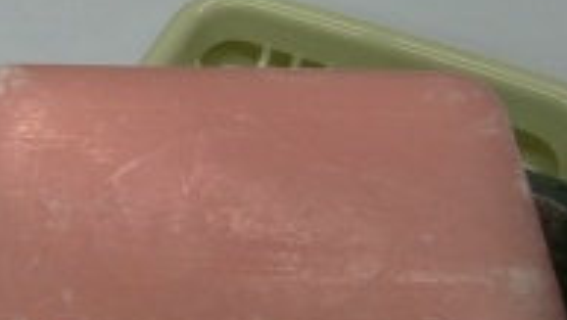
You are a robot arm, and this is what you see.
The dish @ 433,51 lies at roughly 18.3 cm from the camera.
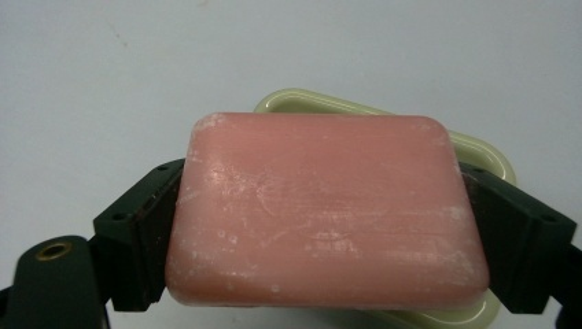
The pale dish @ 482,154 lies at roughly 13.0 cm from the camera.
